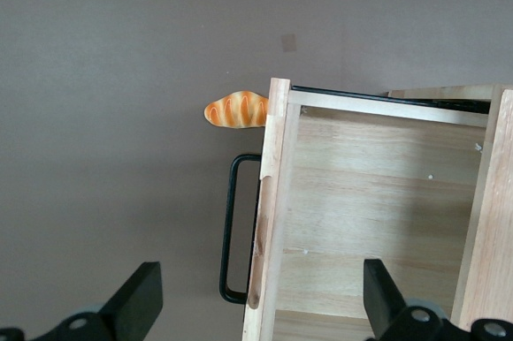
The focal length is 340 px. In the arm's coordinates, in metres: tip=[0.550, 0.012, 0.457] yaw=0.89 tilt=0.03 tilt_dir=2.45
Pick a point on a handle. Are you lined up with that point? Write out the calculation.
Handle: at (233, 296)
Where the gripper would land: (271, 177)
Offset right in the image: about -0.048 m
Offset up in the image: about -0.149 m
Image right, in the arm's axes = (cos(yaw), sin(yaw)) = (cos(0.89), sin(0.89)) = (0.629, 0.777)
Image up, in the arm's axes = (-sin(yaw), cos(yaw)) = (-0.777, 0.629)
Move = offset right * image right + offset up * image up = -0.048 * (0.629, 0.777) + (-0.149) * (-0.777, 0.629) = (0.086, -0.131) m
Goal = tip + move = (0.550, 0.012) + (0.086, -0.131) = (0.636, -0.119) m
Distance to move = sqrt(0.086^2 + (-0.131)^2) = 0.157 m
Lined up (within 0.02 m)? 0.157 >= 0.02, so no
